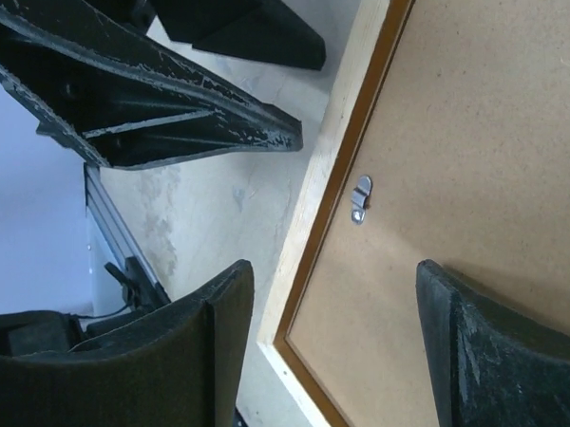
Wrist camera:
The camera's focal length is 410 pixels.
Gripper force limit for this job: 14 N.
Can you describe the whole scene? A brown panel with a pale wooden border fills much of the right side, and a small silver metal piece sits near its edge. Black gripper parts reach into view from the upper left and the bottom. Behind the panel are a pale grey surface and, at the far left, a light lilac area with some dark objects near it.
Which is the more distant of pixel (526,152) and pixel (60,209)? Pixel (60,209).
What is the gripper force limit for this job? The gripper force limit is 14 N.
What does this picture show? Black gripper parts are positioned over a flat brown panel with a light wooden edge and a small metal piece attached to it.
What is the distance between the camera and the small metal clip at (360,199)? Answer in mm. 175 millimeters.
